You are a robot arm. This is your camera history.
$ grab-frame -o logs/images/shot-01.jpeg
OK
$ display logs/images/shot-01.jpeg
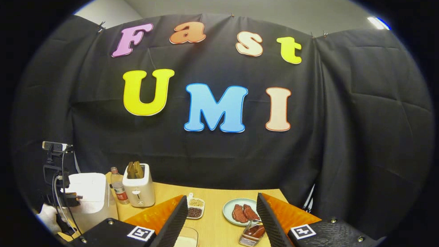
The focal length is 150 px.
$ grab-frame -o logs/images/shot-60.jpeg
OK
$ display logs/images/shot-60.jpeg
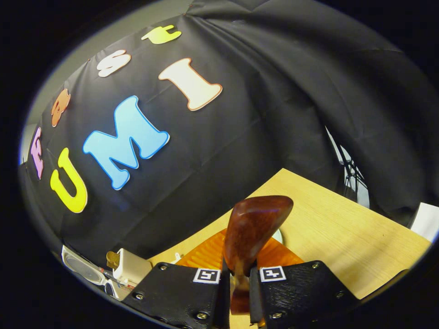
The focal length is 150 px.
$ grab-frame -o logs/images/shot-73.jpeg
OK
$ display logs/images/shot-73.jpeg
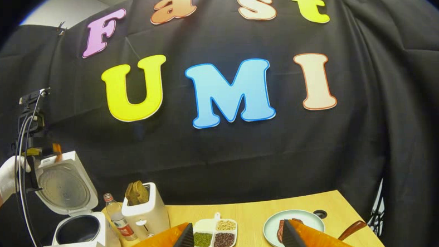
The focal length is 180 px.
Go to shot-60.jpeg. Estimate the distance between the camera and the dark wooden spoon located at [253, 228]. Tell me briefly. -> Roughly 6.0 centimeters.
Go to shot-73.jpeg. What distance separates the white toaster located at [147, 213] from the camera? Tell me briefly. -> About 43.8 centimeters.
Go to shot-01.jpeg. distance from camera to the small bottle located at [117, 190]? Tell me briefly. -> Estimated at 45.2 centimeters.
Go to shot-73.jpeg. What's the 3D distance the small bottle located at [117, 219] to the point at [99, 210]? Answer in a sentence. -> They're about 51.4 centimeters apart.
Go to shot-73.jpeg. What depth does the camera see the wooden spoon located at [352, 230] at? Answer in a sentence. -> I'd estimate 23.6 centimeters.
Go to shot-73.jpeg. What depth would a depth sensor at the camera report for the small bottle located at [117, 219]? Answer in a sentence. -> Its depth is about 44.0 centimeters.
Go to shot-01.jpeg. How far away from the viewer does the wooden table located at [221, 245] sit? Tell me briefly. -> Approximately 33.1 centimeters.
